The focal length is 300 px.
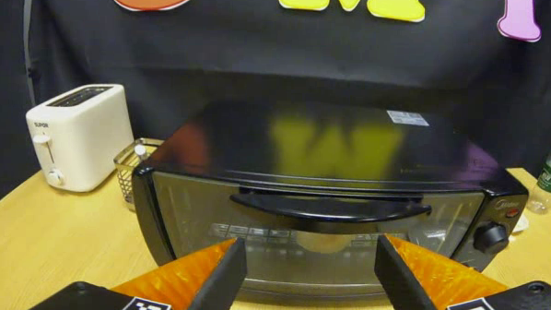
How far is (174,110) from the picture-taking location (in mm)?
644

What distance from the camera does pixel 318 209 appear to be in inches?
6.87

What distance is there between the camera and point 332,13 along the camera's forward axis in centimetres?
52.7

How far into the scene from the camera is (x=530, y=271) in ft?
0.866

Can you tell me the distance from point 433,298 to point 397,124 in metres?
0.267

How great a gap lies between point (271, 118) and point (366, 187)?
15.5 centimetres

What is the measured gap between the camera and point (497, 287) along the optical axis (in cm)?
7.5

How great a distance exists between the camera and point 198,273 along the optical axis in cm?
11.4

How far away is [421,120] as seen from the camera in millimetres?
330

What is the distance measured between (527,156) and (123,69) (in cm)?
115.8

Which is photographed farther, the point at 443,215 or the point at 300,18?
the point at 300,18

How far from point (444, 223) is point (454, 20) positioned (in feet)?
1.881

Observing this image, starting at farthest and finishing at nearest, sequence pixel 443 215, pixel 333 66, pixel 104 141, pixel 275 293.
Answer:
pixel 333 66
pixel 104 141
pixel 275 293
pixel 443 215

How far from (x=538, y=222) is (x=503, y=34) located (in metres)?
0.514

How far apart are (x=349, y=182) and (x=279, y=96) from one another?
454 millimetres

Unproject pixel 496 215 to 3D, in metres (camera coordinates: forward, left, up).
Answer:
(0.186, -0.175, -0.064)

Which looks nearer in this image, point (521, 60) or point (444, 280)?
point (444, 280)

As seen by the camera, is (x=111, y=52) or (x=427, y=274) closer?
(x=427, y=274)

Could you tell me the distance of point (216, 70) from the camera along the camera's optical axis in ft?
1.958

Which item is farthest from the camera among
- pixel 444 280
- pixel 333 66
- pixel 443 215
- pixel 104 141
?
pixel 333 66

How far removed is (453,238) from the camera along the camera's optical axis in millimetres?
205

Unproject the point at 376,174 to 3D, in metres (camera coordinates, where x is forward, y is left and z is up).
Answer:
(0.204, -0.072, -0.018)

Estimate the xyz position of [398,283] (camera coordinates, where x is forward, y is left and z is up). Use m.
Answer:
(0.106, -0.049, -0.064)
